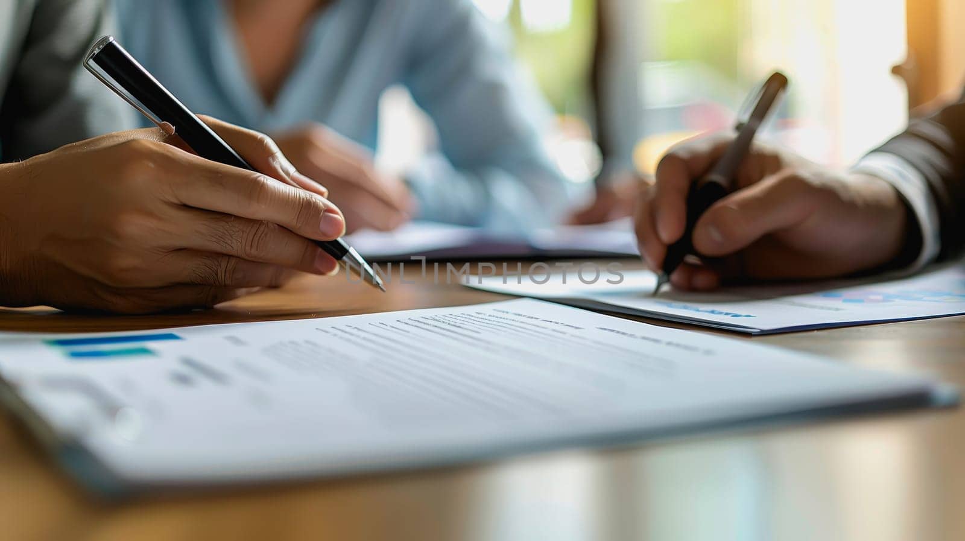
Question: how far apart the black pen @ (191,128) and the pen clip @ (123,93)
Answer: 2.5 centimeters

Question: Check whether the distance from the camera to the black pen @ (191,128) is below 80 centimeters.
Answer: yep

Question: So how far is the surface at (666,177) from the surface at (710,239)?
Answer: 4.2 centimeters

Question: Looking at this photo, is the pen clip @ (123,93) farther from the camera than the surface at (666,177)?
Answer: nope

